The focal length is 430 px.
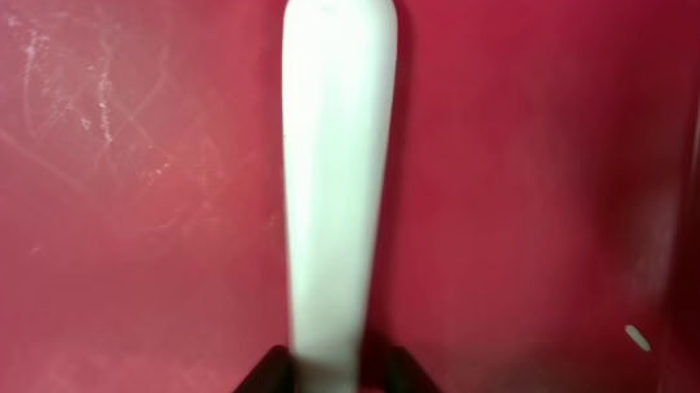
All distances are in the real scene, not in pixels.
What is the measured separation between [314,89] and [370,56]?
1.2 centimetres

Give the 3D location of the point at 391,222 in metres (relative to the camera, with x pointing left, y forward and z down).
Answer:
(-0.009, 0.094, 0.006)

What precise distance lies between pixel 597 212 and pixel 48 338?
133 mm

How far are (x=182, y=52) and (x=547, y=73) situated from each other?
0.078 meters

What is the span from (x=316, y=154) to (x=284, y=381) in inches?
1.74

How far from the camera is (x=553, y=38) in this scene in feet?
0.288

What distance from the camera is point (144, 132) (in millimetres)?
95

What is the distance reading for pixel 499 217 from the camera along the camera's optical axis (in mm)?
93

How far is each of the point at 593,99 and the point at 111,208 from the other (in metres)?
0.109

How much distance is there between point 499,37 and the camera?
0.088 meters

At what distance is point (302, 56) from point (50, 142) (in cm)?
6.6

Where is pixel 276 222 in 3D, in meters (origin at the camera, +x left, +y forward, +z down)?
(0.017, 0.096, 0.006)

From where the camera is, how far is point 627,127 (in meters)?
0.089

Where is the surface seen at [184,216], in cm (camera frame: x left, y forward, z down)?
(3.8, 9.7, 0.5)

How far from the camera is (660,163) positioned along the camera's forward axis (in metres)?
0.089

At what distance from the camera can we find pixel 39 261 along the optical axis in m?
0.101

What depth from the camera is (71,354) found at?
4.06 inches

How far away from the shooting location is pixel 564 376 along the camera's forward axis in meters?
0.096
